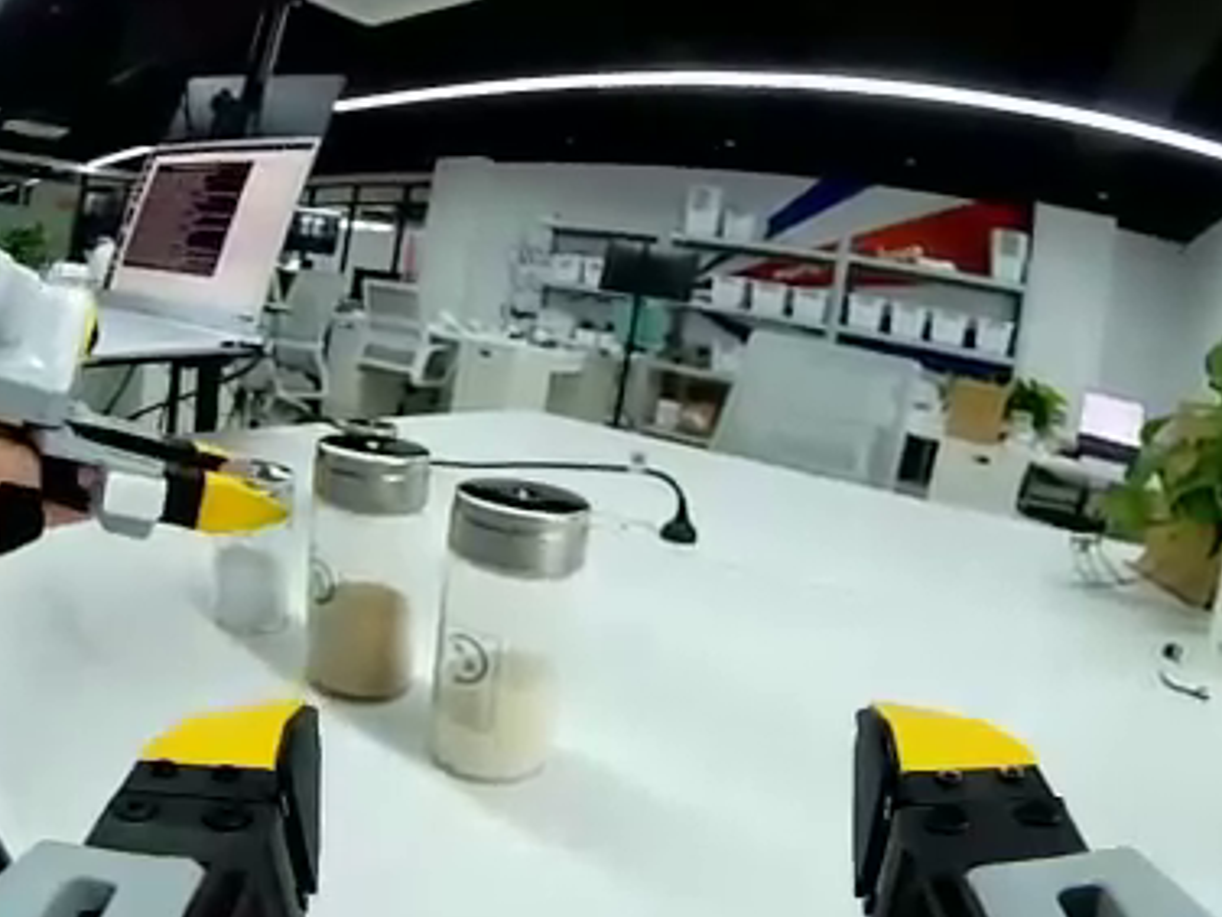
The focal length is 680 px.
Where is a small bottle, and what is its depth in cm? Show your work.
Pixel: (521, 534)
Opposite edges: (440, 623), (572, 637)
Size in the image = sqrt((572 - 440)^2 + (637 - 623)^2) = 133 px
Physical size ≈ 5.2 cm
Distance from the camera = focal length * physical size / size in the image = 680 * 5.2 / 133 = 26.6 cm
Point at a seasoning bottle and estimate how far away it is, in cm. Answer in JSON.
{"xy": [372, 544], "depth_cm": 28.8}
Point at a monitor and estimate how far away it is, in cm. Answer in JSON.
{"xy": [212, 212], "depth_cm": 74.7}
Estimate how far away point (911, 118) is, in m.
4.31
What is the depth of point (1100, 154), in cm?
371.3
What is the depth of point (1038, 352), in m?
4.33
